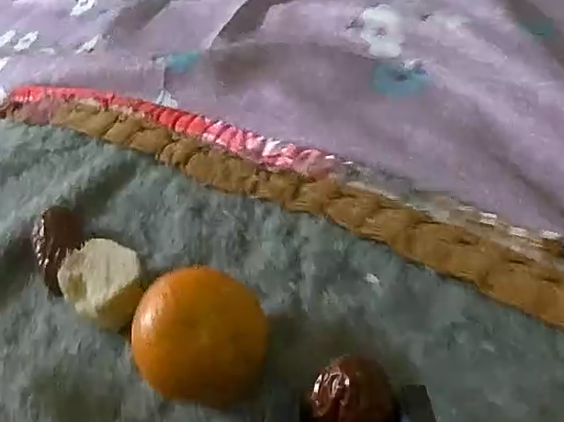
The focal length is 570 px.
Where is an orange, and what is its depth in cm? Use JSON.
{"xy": [197, 339], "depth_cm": 13.0}
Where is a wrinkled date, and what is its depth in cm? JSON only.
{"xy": [350, 418], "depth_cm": 11.0}
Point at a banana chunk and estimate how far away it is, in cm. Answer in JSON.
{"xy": [100, 277], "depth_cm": 15.7}
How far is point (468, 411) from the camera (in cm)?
13.4
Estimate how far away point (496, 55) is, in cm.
19.5
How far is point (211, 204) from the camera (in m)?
0.18
